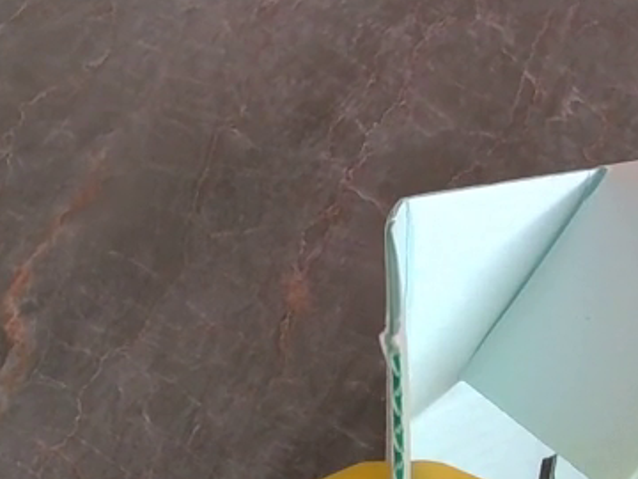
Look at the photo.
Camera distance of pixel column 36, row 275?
293 millimeters.
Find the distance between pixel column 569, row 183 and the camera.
131 millimeters.
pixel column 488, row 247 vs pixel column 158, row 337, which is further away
Pixel column 158, row 337.
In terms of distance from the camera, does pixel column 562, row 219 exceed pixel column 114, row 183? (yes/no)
No.
